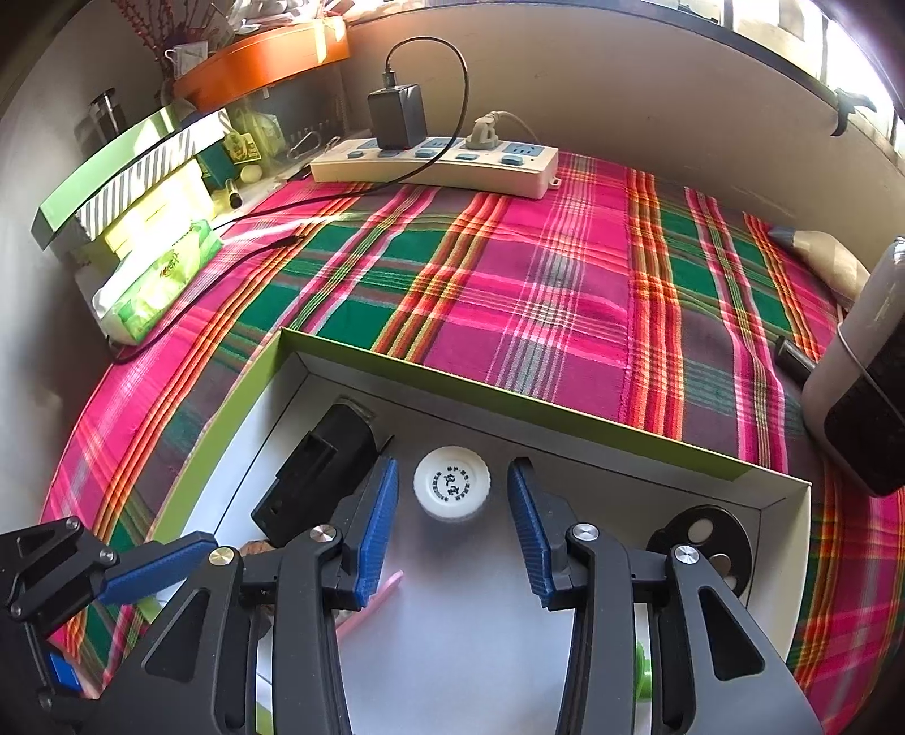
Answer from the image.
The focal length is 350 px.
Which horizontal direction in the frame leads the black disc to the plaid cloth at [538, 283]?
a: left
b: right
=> a
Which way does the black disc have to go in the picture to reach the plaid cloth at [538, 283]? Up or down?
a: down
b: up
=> b
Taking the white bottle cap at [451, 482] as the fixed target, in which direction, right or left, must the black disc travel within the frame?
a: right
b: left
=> b
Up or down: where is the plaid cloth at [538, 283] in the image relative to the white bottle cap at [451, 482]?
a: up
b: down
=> a
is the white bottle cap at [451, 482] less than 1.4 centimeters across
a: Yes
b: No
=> b
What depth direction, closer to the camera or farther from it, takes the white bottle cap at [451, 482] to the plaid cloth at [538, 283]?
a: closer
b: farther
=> b
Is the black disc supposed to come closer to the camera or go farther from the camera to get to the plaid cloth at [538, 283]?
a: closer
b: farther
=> b
